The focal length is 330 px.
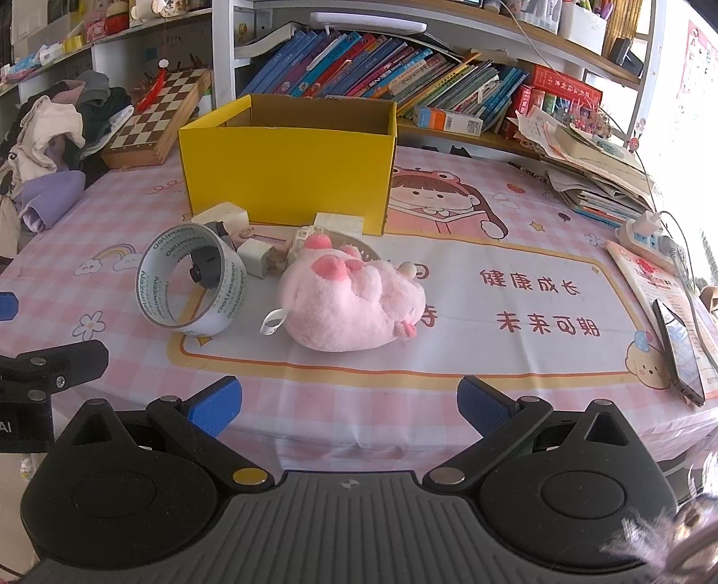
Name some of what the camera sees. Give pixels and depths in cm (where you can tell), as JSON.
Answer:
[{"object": "open yellow cardboard box", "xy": [287, 173], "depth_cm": 32.5}, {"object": "power strip", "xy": [646, 234]}, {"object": "phone", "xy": [680, 355]}, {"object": "pink plush toy", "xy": [352, 306], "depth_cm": 20.7}]

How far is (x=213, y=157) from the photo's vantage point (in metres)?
0.316

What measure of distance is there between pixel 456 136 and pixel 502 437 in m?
0.687

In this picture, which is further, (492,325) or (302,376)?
(492,325)

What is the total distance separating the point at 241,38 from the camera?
1.930 ft

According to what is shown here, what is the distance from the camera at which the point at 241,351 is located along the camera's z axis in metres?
0.247

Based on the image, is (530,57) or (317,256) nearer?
(317,256)

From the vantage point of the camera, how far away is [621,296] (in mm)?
335

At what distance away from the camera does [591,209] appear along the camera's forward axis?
47.7 cm

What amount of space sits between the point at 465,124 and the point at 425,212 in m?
0.346

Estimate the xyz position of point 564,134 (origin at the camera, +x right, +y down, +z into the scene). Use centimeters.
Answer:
(42.0, -31.8, 48.9)

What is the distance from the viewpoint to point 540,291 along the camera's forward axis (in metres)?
0.324

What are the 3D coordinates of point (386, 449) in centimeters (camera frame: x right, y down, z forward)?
(2.5, 9.7, 20.1)

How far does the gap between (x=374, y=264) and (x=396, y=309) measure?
35 mm

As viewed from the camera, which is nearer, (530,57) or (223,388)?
(223,388)

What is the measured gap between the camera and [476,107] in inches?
24.37

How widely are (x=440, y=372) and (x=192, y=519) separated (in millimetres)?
227

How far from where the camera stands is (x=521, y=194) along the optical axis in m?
0.514
